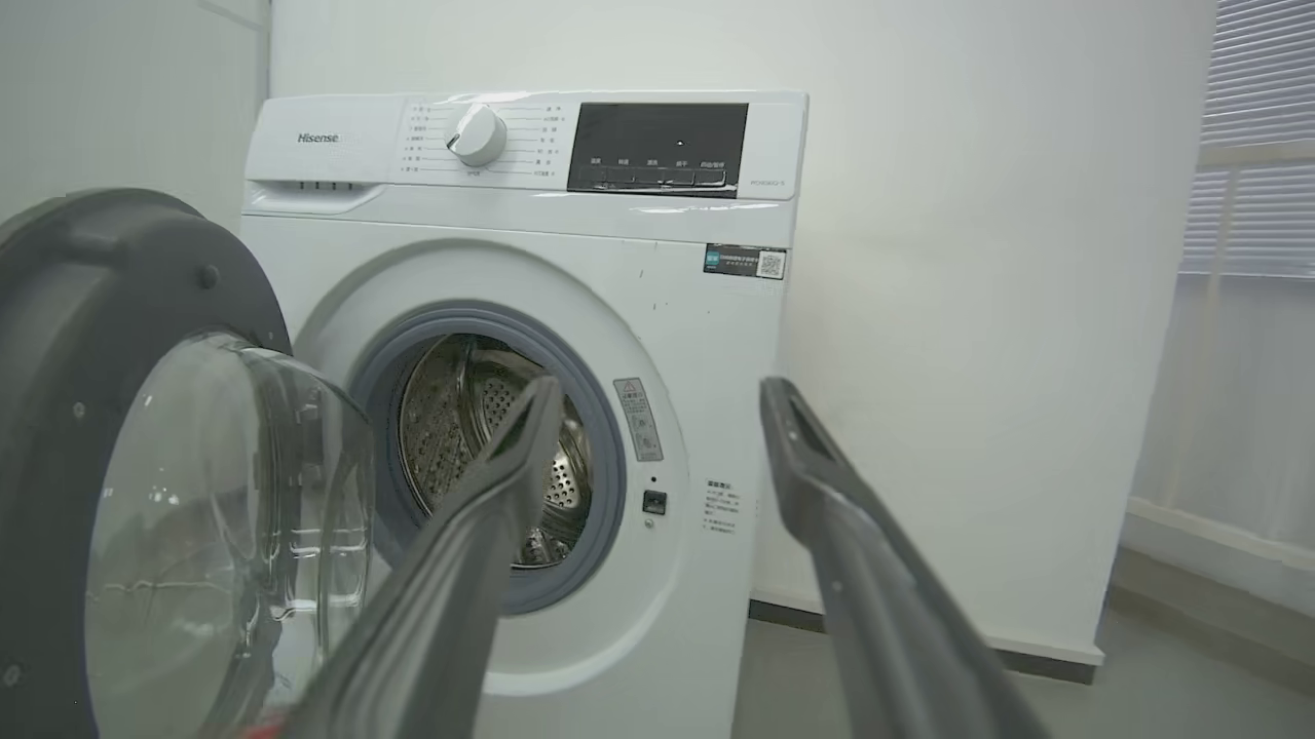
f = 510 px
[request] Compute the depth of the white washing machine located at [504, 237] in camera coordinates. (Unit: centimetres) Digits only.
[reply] 47.8
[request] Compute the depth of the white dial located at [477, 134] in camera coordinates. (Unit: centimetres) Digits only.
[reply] 46.4
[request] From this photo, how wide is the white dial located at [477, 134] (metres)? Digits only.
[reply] 0.052
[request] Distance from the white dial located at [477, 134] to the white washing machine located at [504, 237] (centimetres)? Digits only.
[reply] 9.5
